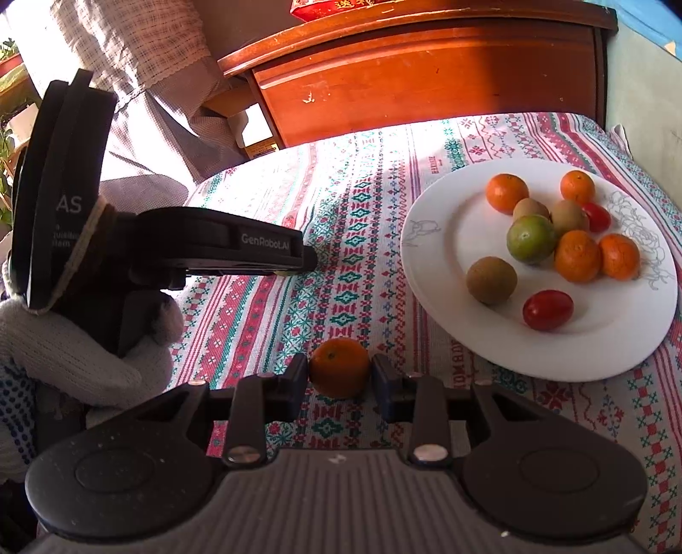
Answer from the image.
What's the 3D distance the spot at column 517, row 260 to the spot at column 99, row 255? ~21.6 cm.
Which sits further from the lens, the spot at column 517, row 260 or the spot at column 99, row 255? The spot at column 517, row 260.
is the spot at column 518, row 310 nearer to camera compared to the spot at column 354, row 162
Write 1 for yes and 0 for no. 1
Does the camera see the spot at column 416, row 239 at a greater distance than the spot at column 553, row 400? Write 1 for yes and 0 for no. 1
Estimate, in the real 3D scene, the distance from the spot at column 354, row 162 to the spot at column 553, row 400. ~29.7 cm.
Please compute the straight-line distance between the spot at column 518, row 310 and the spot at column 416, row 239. ~8.2 cm.
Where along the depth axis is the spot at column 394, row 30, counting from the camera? ~25.7 cm.
